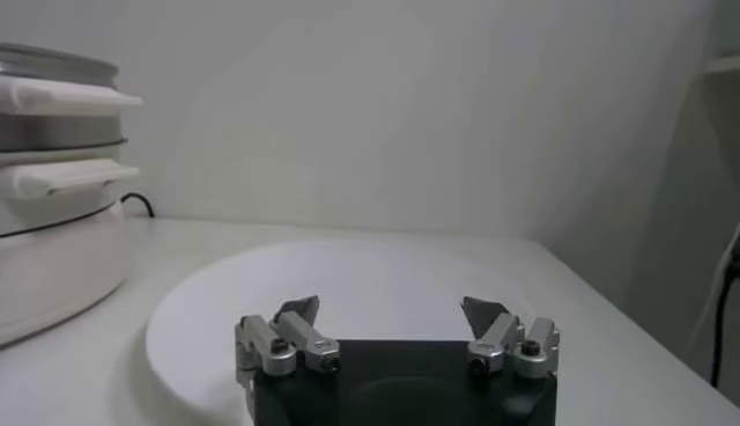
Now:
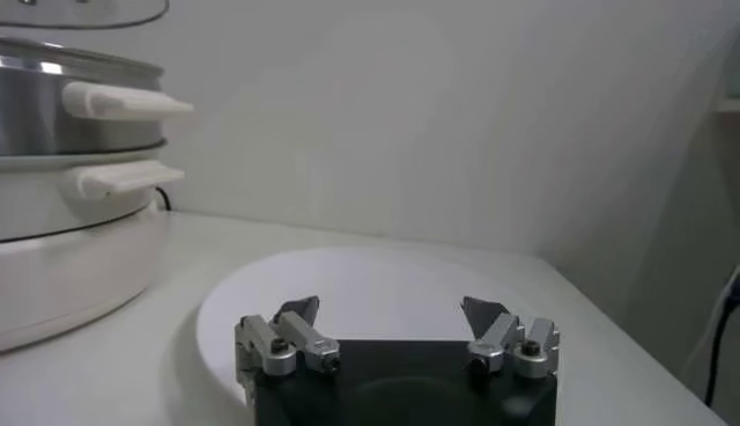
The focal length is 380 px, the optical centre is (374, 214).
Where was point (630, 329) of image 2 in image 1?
[633, 311]
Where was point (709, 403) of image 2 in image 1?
[715, 384]
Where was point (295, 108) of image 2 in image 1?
[269, 104]
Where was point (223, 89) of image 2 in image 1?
[196, 90]
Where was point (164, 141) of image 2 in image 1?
[124, 140]
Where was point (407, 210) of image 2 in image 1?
[392, 201]
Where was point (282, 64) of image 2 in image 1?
[253, 60]
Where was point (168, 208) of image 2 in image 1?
[151, 215]
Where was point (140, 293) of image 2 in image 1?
[106, 298]
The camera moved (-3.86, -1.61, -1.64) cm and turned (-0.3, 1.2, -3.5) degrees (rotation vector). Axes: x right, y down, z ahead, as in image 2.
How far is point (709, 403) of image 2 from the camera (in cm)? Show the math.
Same point in image 1: (715, 384)
Lens distortion: small
With the camera's turn undone = (715, 384) rotated by (0.3, -1.2, 3.5) degrees = (689, 398)
Shift in x = 689 - 709 = -20 px
Pixels from centre = 689 - 374 = 315 px
Depth = (focal length · move right - pixels from centre · move ahead) / shift = (380 · (-3.86) - 315 · (-1.64)) / (-20) = (-1466.8 - (-516.6)) / (-20) = -950.2 / (-20) = 47.5 cm
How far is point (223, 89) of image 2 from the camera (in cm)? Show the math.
Same point in image 1: (196, 90)
Lens distortion: small
With the camera's turn undone = (196, 90) rotated by (0.3, -1.2, 3.5) degrees = (194, 76)
Shift in x = 194 - 223 = -29 px
Pixels from centre = 194 - 374 = -180 px
Depth = (focal length · move right - pixels from centre · move ahead) / shift = (380 · (-3.86) - (-180) · (-1.64)) / (-29) = (-1466.8 - 295.2) / (-29) = -1762 / (-29) = 60.8 cm
